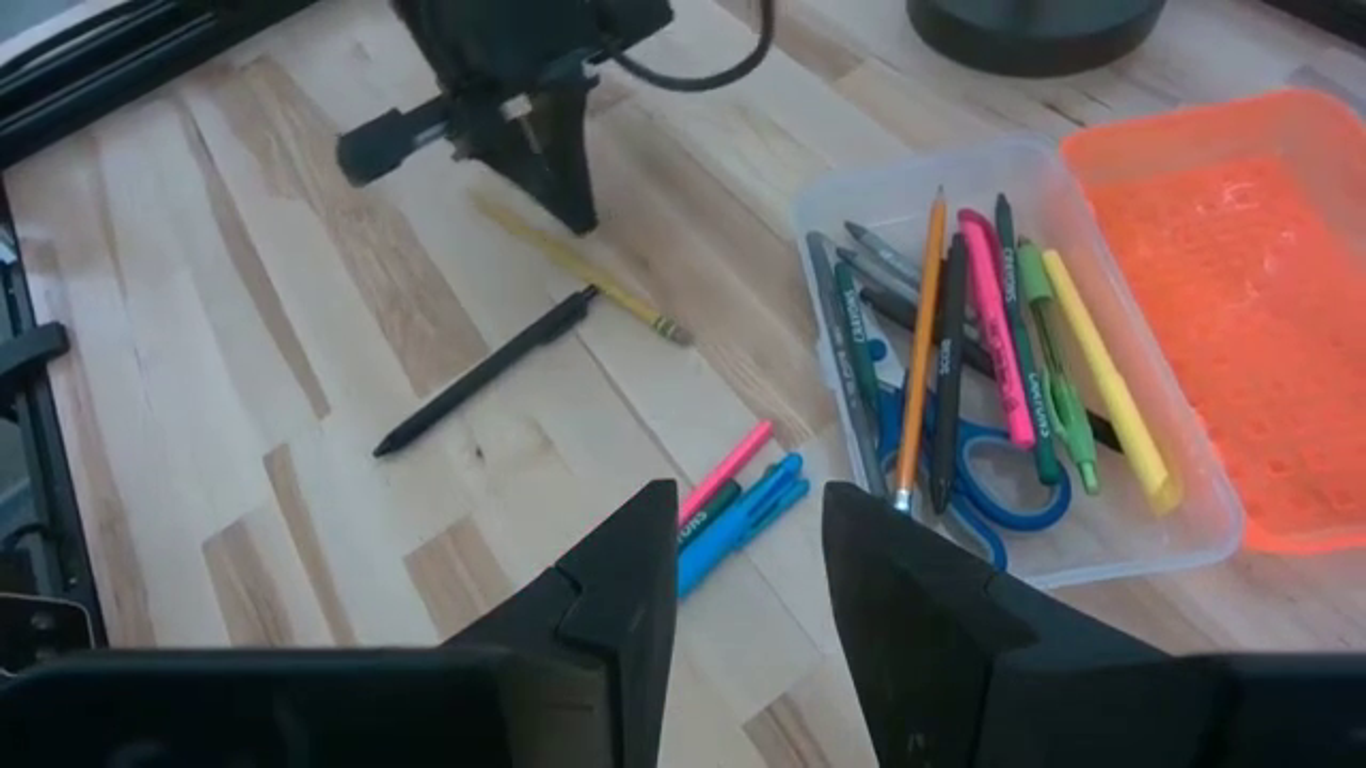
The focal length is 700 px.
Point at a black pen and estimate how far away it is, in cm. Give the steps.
Location: (562, 318)
Opposite edges: (376, 458), (598, 291)
Span in the image = √((598 - 376)² + (458 - 291)²) = 278 px
True span ≈ 14.6 cm
Depth = focal length × true span / span in the image = 700 × 14.6 / 278 = 36.8 cm
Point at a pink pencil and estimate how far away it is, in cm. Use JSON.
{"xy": [978, 233], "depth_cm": 34.7}
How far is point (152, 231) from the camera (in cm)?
47.0
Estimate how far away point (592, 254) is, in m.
0.401
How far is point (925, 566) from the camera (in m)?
0.075
